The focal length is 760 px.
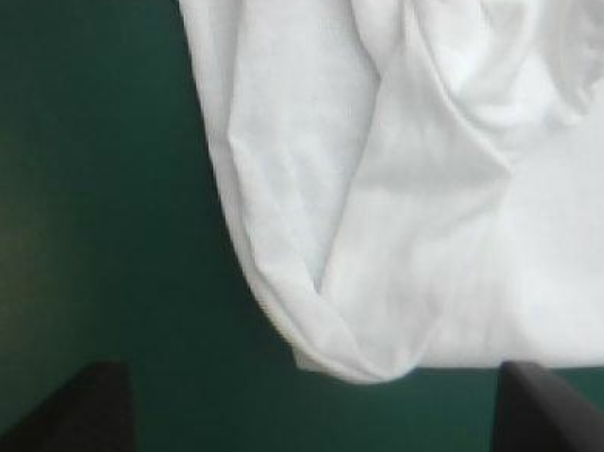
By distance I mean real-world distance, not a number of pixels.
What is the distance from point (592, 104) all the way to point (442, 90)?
0.155 feet

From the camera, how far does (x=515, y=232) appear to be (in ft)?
0.726

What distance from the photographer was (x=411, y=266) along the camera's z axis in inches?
8.65

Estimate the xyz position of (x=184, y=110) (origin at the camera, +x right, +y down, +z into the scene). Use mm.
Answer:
(-33, -33, 217)

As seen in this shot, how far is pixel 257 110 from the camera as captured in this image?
0.214 metres

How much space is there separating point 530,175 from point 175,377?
121 mm

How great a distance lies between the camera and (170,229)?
0.733ft

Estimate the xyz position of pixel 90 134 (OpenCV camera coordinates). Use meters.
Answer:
(-0.060, -0.026, 0.218)

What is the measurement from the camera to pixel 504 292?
0.223m

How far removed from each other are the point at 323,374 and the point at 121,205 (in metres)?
0.078

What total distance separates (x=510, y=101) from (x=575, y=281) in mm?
59

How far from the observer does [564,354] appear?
22.7 centimetres

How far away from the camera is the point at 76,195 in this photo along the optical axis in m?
0.221

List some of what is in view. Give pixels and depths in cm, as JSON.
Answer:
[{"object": "T-shirt", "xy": [519, 192], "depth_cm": 22.0}]

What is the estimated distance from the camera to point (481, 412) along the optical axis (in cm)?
23.4
